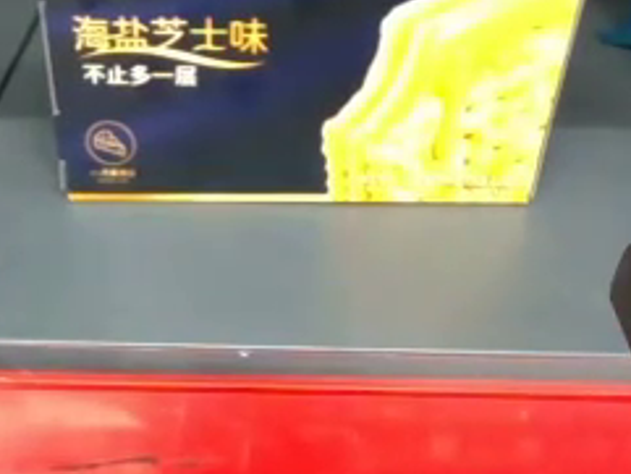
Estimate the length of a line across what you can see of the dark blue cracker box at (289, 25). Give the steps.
Physical size ≈ 16.5 cm
Edge pixels: (42, 24), (573, 28)
Apparent size = √((573 - 42)² + (28 - 24)²) = 531 px
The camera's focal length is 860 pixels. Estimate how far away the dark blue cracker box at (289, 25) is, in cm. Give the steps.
Depth = focal length × physical size / apparent size = 860 × 16.5 / 531 = 26.7 cm
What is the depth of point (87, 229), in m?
0.289
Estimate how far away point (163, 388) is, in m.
0.241
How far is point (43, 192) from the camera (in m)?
0.308
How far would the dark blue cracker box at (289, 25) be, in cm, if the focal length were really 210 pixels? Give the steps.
Depth = focal length × physical size / apparent size = 210 × 16.5 / 531 = 6.5 cm
